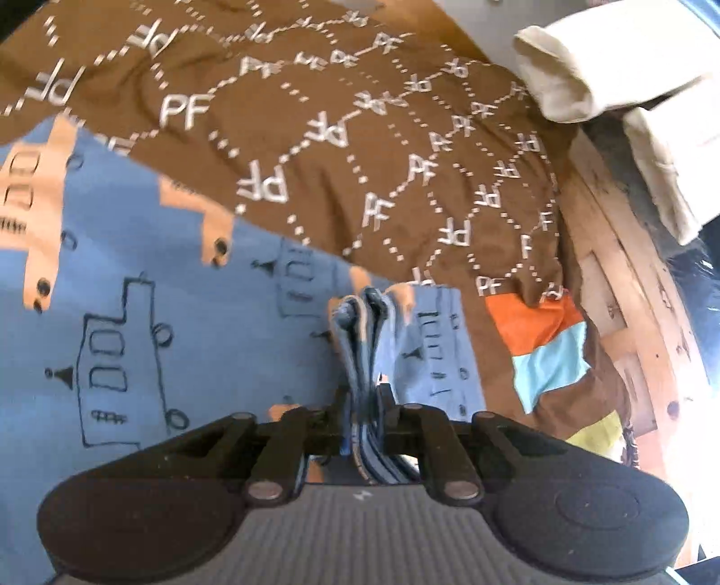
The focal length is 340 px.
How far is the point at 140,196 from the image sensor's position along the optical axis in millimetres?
119

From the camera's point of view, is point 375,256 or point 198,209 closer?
point 198,209

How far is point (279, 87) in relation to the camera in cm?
18.8

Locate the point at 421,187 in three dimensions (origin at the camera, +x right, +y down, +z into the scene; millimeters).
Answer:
(49, -108, 271)

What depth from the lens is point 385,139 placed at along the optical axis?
0.801 feet

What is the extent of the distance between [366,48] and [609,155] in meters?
0.462

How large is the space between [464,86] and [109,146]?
0.403 meters

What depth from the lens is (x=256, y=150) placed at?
0.176m

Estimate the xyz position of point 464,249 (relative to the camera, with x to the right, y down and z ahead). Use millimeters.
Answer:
(94, -60, 301)

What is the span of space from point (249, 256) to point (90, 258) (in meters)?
0.083

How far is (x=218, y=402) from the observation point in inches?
5.14

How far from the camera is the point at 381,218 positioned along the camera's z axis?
248 mm

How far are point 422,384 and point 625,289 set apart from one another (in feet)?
1.545

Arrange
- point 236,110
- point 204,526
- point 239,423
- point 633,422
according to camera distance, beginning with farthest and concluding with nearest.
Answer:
point 633,422
point 236,110
point 239,423
point 204,526

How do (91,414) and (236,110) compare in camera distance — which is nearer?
(91,414)

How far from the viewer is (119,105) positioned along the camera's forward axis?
0.414ft

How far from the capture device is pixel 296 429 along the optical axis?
0.086m

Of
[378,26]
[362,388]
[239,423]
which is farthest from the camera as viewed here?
[378,26]

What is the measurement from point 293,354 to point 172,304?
0.215 feet

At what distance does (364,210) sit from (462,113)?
0.770 feet

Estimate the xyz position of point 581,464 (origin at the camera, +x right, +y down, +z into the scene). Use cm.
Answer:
(5.1, 3.6, 6.1)

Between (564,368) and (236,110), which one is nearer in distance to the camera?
(236,110)

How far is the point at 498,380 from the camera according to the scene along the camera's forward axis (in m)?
0.277
